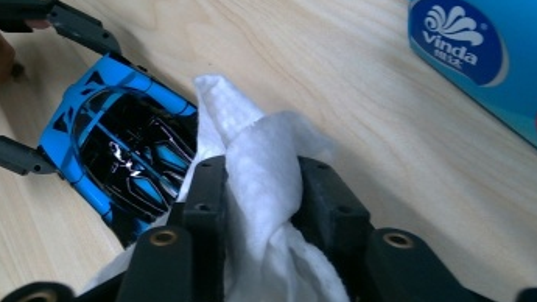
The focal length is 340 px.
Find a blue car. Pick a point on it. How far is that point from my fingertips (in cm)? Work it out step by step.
Where the fingertips would meet: pixel (253, 185), depth ≈ 11.2 cm
Blue car: pixel (120, 133), depth ≈ 15.7 cm
Forward = object depth − fingertip depth = 15.7 − 11.2 = 4.5 cm
Right of the fingertips ≈ -5.8 cm
Down from the fingertips ≈ -2.1 cm
Total distance = √(forward² + right² + down²) = √(4.5² + (-5.8)² + (-2.1)²) = 7.6 cm
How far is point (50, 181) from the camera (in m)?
0.201
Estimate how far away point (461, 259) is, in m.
0.107
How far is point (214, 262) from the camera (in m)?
0.076
